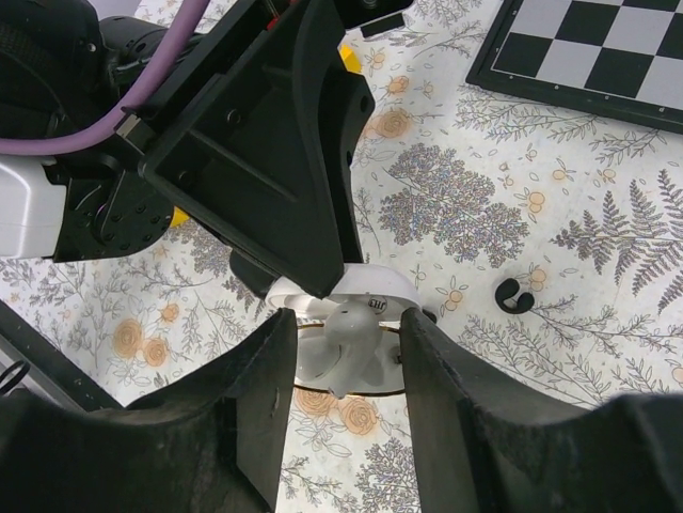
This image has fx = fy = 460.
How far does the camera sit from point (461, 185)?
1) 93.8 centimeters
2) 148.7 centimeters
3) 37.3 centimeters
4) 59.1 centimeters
3) 37.3 centimeters
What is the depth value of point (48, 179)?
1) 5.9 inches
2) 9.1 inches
2) 9.1 inches
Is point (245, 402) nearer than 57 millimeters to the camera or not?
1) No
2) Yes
1) No
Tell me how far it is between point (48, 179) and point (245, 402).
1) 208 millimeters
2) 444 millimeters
1) 208 millimeters
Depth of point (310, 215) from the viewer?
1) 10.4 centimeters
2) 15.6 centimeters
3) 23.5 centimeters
2) 15.6 centimeters
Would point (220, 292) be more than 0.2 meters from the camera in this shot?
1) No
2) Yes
2) Yes
